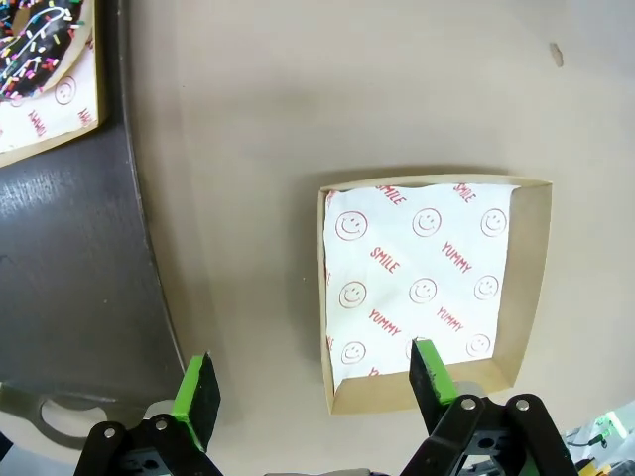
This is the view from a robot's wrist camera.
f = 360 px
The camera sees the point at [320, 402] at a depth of 24 centimeters.
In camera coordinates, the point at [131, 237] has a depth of 20 centimeters.
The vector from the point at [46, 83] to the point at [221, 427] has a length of 27 centimeters.
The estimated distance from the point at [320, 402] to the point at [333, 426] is 3 centimeters.
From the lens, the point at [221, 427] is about 25 centimeters away.
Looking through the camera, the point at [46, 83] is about 14 centimeters away.
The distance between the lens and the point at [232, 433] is 25 centimeters.
